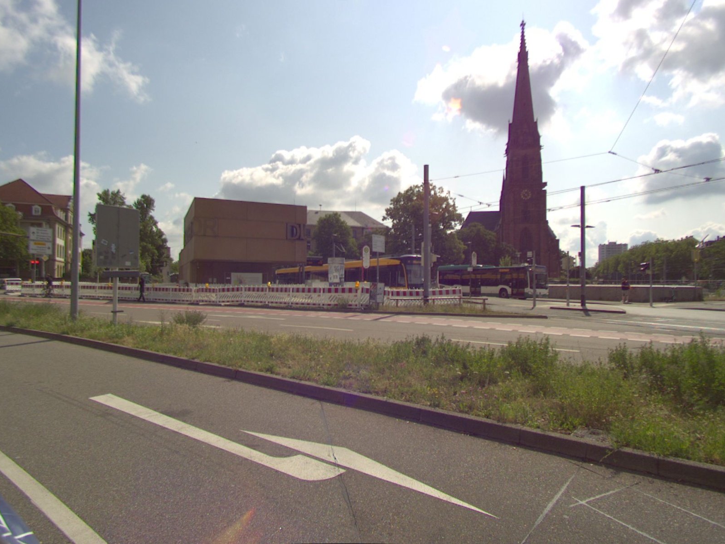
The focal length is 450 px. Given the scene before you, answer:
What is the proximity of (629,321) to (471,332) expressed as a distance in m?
8.60

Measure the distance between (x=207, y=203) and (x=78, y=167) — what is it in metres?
21.8

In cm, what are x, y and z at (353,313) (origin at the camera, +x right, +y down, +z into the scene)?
(-44, 180, 2046)

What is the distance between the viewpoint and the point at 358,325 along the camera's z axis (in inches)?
580

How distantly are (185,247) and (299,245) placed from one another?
12842 mm

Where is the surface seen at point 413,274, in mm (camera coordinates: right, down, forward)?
(3594, 217, 32559)

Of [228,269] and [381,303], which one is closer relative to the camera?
[381,303]

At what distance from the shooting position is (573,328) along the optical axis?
14.8 m

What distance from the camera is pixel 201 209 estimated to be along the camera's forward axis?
113 ft

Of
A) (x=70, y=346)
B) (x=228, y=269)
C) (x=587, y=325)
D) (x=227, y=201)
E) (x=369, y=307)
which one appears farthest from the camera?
(x=228, y=269)

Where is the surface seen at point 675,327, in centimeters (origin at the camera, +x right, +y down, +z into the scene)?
(1060, 182, 1580)

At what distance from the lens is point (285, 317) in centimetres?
1782

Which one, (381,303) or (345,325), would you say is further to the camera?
(381,303)

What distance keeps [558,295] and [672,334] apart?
33585 millimetres

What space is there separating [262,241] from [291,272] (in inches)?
758

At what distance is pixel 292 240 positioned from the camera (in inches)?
1479

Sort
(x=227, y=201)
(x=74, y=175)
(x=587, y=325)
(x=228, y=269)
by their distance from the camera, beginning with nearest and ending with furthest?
(x=74, y=175), (x=587, y=325), (x=227, y=201), (x=228, y=269)

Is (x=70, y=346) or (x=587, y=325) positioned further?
(x=587, y=325)

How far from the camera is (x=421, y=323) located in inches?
616

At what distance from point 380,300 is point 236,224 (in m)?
18.9

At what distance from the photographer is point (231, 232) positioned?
35.2m

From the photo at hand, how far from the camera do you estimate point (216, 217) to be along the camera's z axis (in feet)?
114

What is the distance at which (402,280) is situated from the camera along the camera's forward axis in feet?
108
